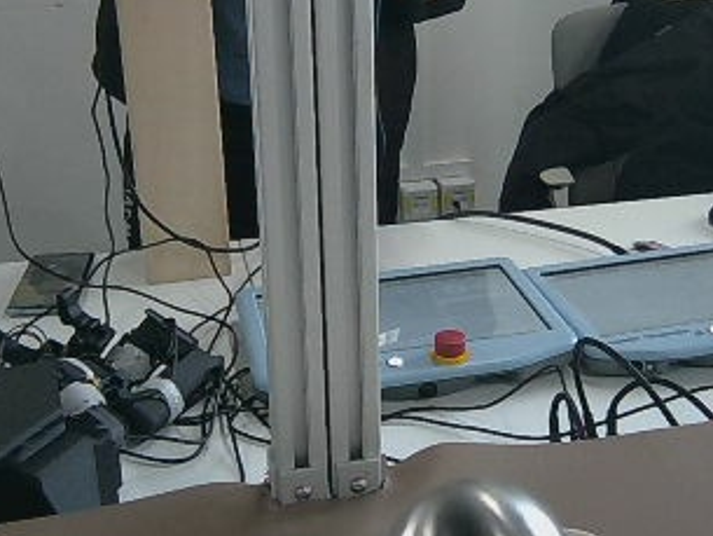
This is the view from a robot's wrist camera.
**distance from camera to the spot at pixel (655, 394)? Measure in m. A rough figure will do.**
approximately 0.95 m

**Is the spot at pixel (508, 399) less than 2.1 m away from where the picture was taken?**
yes

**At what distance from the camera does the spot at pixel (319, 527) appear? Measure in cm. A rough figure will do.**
approximately 63 cm

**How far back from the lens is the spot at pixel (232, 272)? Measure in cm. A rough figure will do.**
approximately 122 cm

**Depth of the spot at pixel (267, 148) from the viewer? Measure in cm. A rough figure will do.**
approximately 54 cm

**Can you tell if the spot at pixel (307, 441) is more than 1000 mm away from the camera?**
no

